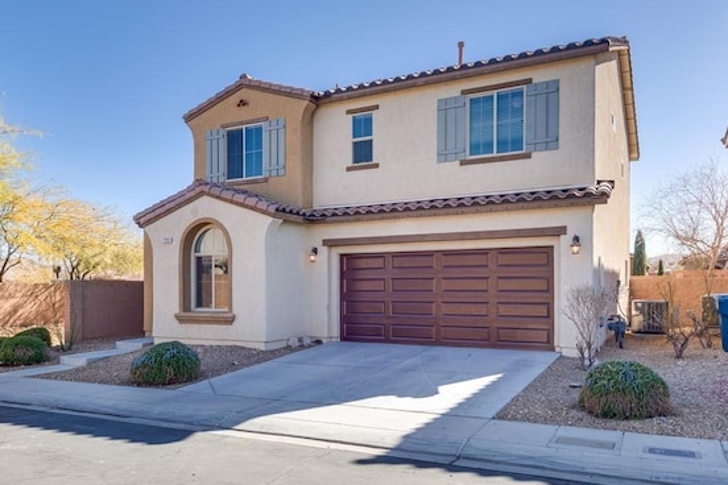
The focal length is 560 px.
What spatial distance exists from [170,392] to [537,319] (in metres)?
7.83

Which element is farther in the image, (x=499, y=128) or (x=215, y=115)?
(x=215, y=115)

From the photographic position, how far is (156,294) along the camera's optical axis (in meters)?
15.4

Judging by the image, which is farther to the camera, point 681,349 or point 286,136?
point 286,136

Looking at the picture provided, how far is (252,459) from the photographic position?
650 centimetres

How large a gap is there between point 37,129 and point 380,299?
13.5m

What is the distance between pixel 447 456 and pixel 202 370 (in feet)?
22.9

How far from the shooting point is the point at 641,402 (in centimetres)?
728

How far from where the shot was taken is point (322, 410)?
854cm

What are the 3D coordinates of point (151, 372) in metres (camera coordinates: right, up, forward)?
(-3.99, -2.44, 10.69)

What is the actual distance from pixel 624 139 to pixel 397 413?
13.7 metres

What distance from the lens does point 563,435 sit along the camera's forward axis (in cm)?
678

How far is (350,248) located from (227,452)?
27.9 ft

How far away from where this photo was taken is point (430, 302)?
1387 cm

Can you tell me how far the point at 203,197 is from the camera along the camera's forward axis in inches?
583

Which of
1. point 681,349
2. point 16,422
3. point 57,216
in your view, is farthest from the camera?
point 57,216

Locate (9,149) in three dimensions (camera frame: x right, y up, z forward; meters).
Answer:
(-11.48, 3.02, 18.63)

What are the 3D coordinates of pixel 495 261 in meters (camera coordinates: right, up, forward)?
(3.09, -0.45, 13.14)

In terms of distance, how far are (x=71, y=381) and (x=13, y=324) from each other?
10.6m

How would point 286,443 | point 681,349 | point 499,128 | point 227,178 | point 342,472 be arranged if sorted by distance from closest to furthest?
point 342,472 < point 286,443 < point 681,349 < point 499,128 < point 227,178

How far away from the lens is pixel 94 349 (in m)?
15.6

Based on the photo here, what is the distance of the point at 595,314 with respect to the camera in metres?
11.2

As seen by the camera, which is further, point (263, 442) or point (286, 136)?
point (286, 136)
